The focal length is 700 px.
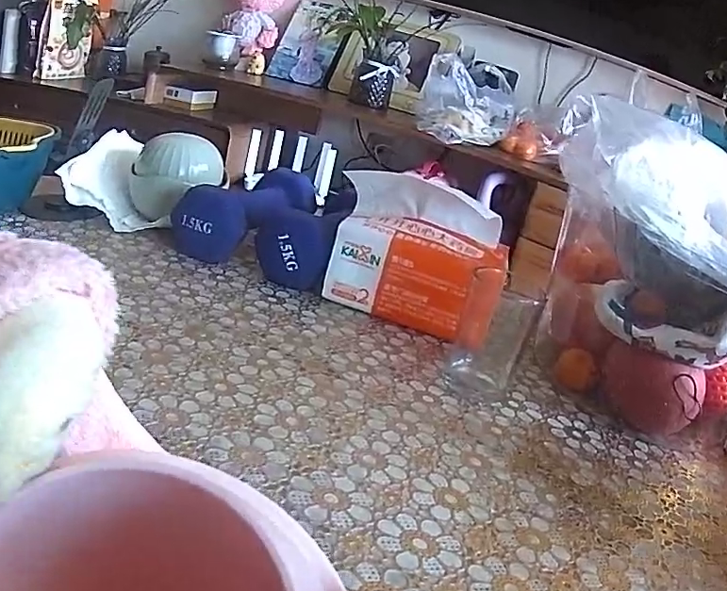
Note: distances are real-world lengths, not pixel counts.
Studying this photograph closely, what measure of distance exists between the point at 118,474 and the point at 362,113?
1808 mm

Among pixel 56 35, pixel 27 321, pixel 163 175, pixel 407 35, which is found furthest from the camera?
pixel 56 35

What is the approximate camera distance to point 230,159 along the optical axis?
6.495ft

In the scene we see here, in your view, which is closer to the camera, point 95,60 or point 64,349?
point 64,349

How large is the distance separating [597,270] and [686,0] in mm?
1432

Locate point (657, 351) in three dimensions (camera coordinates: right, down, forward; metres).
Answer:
(0.209, 0.032, 0.471)

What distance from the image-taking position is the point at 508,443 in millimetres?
425

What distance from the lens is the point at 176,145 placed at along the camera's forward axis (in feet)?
2.008

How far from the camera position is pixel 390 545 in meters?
0.310

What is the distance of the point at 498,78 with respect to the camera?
1.762 metres

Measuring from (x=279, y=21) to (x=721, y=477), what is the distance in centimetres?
202.8

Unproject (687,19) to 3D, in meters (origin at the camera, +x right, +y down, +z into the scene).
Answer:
(0.822, -0.752, 1.583)

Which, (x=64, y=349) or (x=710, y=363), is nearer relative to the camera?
(x=64, y=349)

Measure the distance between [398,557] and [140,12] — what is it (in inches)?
96.72

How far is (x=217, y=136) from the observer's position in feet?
6.427

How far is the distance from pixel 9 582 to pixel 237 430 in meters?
0.235

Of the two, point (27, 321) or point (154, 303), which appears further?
point (154, 303)

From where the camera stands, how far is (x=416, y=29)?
196.4 centimetres

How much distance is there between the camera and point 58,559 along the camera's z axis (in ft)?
0.457

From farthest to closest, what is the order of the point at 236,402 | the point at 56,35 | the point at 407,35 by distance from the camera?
the point at 56,35, the point at 407,35, the point at 236,402

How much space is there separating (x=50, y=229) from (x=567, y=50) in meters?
1.652

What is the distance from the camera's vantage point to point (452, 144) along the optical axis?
1692 millimetres

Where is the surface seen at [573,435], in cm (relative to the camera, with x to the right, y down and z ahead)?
(14.4, 9.1, 45.8)
